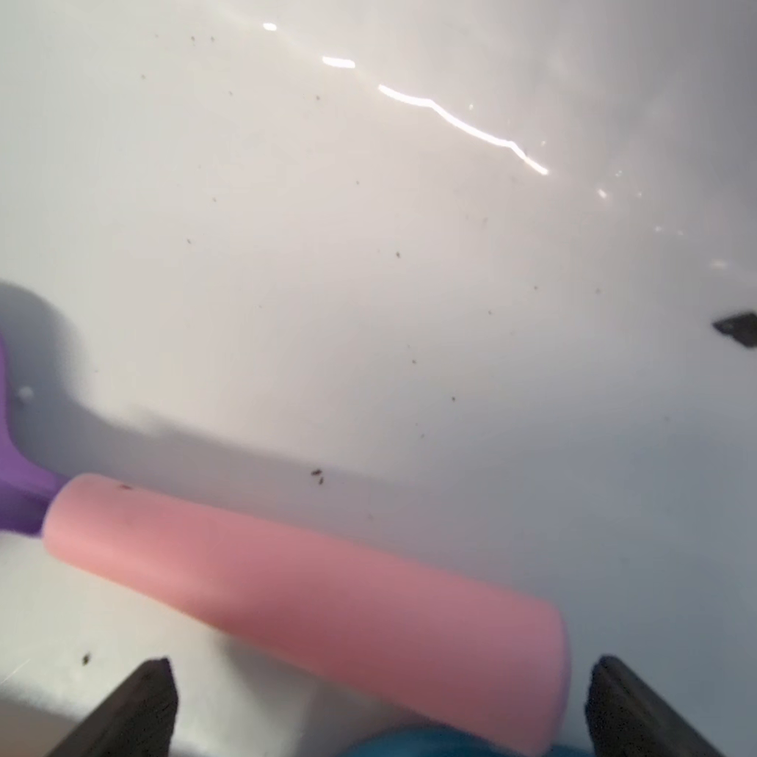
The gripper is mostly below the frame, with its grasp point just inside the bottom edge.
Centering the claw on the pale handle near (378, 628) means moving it 0.2 cm right and 1.8 cm up.
